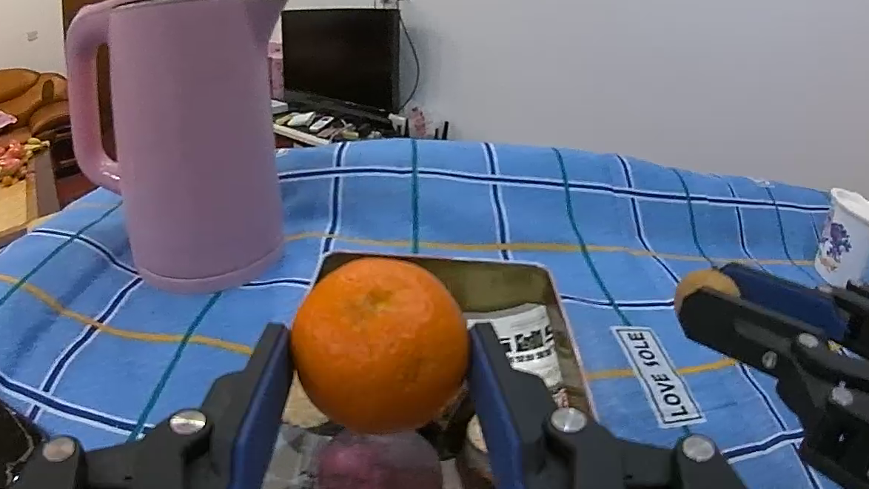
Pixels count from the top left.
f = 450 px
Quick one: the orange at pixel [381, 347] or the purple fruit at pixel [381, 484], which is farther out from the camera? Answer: the purple fruit
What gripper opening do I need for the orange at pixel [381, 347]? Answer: 1.7 inches
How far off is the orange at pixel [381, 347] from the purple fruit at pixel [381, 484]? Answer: 3.3 inches
